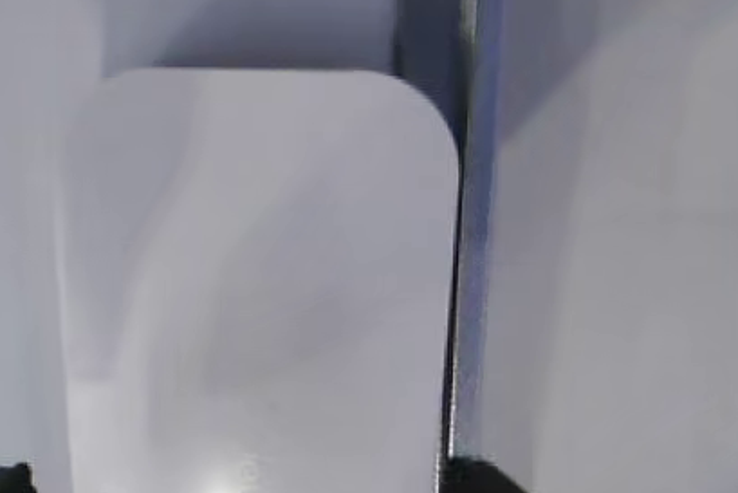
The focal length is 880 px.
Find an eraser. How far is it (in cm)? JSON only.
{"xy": [257, 387], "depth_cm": 15.2}
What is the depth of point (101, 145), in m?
0.14
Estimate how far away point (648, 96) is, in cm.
16.4
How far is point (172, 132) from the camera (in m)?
0.14
